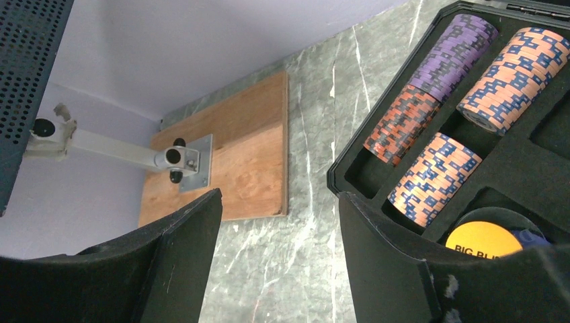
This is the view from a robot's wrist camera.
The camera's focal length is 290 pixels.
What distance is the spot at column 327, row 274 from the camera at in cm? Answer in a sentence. From the lens, the spot at column 327, row 274 is about 33.8 cm away.
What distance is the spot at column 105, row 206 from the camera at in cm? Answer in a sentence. By my estimate, the spot at column 105, row 206 is 66.3 cm from the camera.
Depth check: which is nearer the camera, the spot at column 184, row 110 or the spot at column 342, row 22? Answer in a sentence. Depth-wise, of the spot at column 184, row 110 and the spot at column 342, row 22, the nearer is the spot at column 342, row 22.
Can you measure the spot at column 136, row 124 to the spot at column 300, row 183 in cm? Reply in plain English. Straight-line distance, the spot at column 136, row 124 to the spot at column 300, row 183: 55.0 cm.
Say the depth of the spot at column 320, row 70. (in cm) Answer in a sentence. The distance between the lens and the spot at column 320, row 70 is 41.7 cm.
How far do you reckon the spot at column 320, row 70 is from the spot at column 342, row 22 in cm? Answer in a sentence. Measured point to point, the spot at column 320, row 70 and the spot at column 342, row 22 are 6.9 cm apart.
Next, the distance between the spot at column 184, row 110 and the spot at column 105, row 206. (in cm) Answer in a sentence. As the crow flies, the spot at column 184, row 110 to the spot at column 105, row 206 is 28.4 cm.
